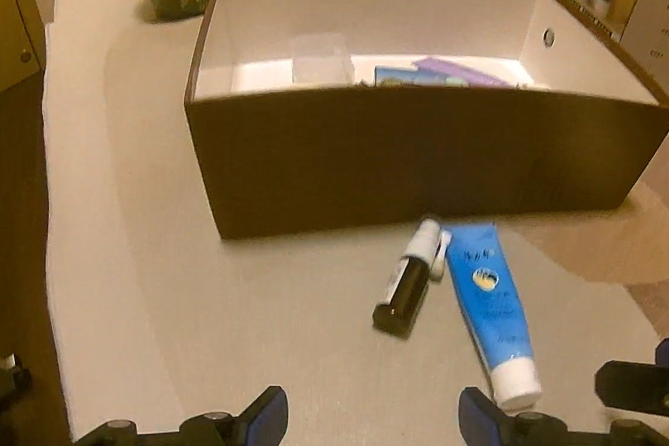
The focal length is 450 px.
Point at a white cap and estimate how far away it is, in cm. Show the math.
Location: (516, 387)
Edge pixels: (492, 390), (538, 378)
Apparent span = sqrt((538 - 492)**2 + (390 - 378)**2) = 48 px
Physical span ~ 2.7 cm
Depth = focal length * physical span / apparent span = 450 * 2.7 / 48 = 25.3 cm
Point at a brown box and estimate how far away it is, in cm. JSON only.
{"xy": [290, 157], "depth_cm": 24.7}
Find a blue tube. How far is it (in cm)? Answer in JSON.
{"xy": [492, 311], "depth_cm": 27.5}
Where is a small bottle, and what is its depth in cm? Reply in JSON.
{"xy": [393, 316], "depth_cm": 26.0}
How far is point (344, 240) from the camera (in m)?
0.311
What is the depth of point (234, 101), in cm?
20.7
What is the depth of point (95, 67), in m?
0.429
